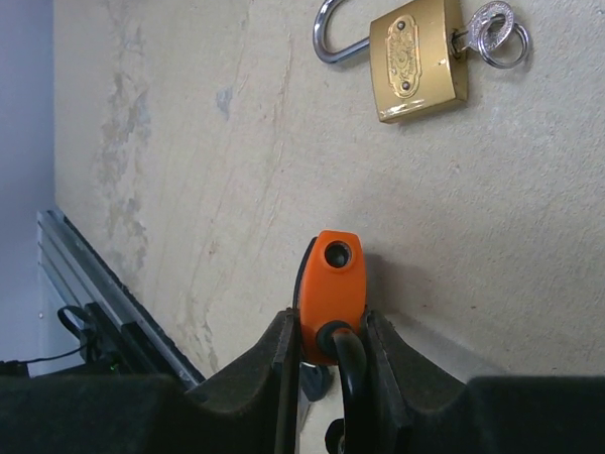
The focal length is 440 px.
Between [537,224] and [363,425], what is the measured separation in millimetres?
78

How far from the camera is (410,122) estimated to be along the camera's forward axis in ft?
0.52

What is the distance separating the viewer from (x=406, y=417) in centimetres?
6.2

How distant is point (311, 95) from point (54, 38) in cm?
40.4

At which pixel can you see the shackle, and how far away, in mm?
[335, 26], 182 mm

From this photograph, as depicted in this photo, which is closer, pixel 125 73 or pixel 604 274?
pixel 604 274

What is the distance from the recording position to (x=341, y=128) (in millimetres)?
184

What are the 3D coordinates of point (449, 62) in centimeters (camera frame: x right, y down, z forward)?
(4.5, -5.1, 13.2)

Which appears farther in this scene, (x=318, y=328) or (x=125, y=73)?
(x=125, y=73)

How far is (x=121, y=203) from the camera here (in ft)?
1.24

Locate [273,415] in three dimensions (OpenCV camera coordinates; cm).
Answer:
(-0.5, 3.4, 7.9)

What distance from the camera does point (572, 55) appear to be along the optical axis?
0.382ft

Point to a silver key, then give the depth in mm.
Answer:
(493, 30), 127 mm

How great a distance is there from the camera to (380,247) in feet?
0.57

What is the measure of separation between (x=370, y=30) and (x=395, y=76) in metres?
0.02

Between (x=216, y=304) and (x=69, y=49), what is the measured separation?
326 millimetres

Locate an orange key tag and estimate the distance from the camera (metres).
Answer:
(334,277), 0.142 metres

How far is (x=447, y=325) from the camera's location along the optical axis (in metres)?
0.15

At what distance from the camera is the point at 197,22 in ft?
0.86

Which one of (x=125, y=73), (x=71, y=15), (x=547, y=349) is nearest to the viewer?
(x=547, y=349)
